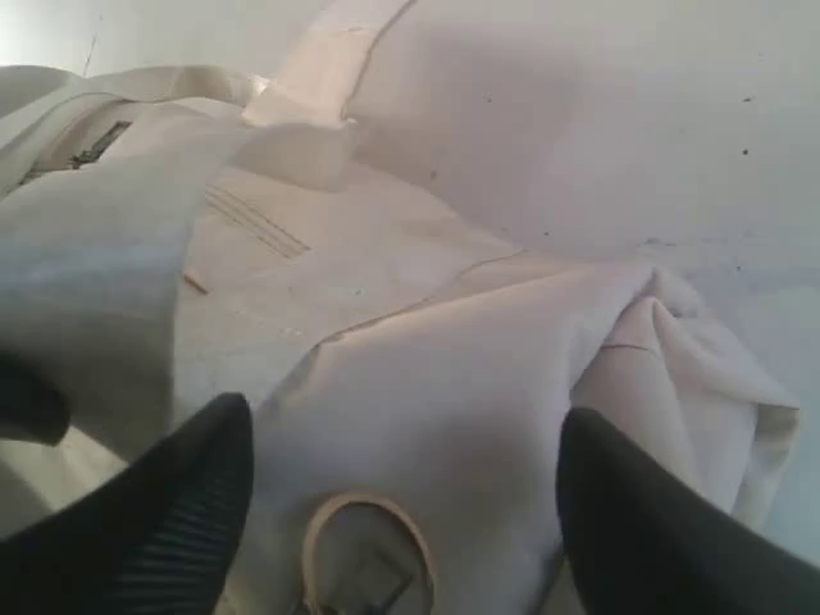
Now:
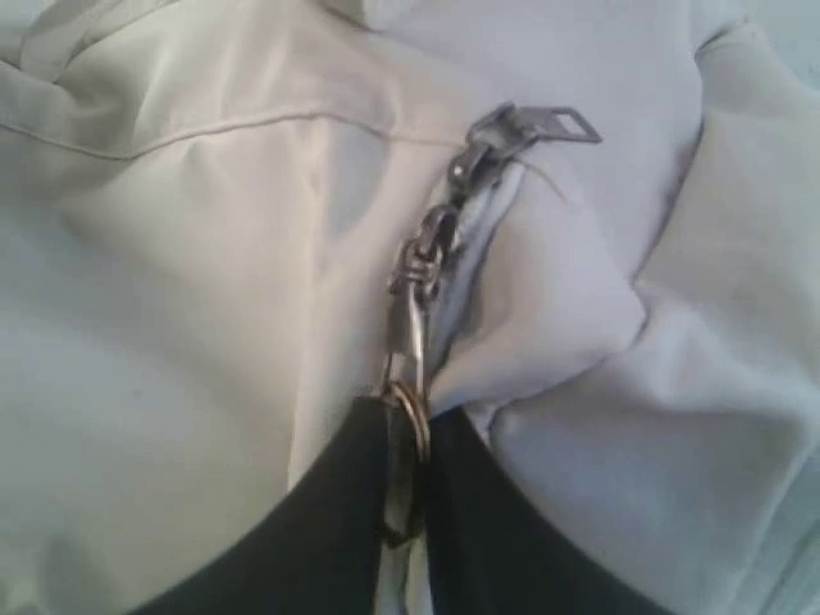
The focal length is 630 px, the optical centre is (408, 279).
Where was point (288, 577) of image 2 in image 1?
on the gripper
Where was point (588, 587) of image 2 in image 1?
on the gripper
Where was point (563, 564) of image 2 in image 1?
on the gripper
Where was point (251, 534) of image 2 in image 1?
on the gripper
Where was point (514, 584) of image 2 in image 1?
on the gripper
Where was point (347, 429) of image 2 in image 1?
on the gripper
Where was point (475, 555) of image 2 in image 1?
on the gripper
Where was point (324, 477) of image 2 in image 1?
on the gripper
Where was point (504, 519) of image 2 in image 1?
on the gripper
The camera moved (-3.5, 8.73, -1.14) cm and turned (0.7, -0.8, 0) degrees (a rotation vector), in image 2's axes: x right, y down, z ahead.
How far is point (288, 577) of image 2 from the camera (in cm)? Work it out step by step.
In image 1: it moves with the camera, so can't triangulate
Depth ≈ 6.4 cm
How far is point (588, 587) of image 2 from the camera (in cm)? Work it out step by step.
In image 1: it moves with the camera, so can't triangulate
Depth ≈ 6.5 cm
